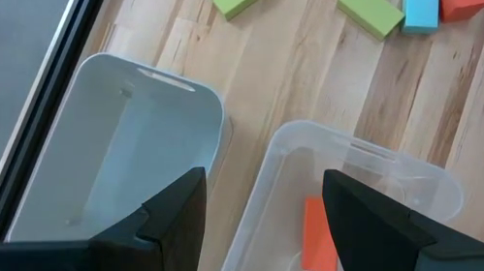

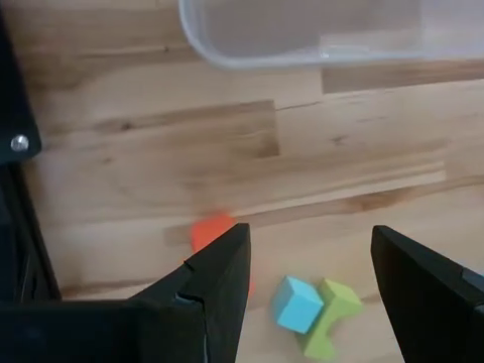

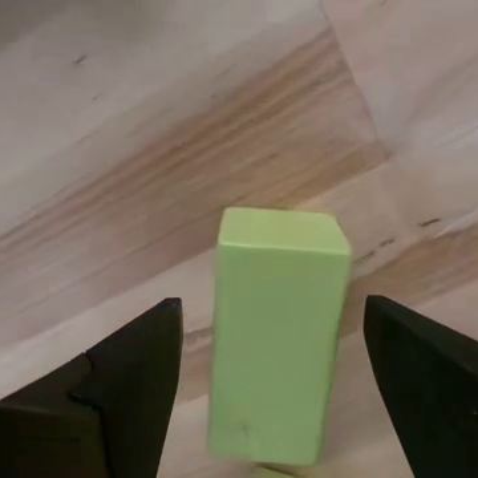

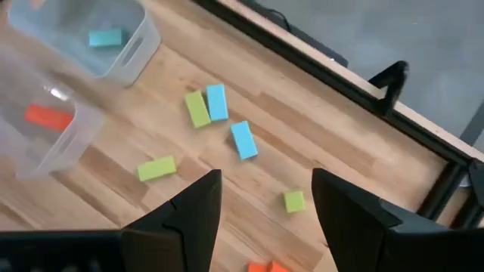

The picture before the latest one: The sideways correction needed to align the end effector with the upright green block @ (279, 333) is 0.1 cm to the left.
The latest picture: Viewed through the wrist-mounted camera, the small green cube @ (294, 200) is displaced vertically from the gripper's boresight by 17.4 cm down.
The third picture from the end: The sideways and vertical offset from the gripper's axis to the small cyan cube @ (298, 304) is 0.5 cm to the left and 12.9 cm down.
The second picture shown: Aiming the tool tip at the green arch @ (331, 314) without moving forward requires 2.4 cm to the right and 14.2 cm down.
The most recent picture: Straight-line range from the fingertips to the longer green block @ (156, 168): 35.2 cm.
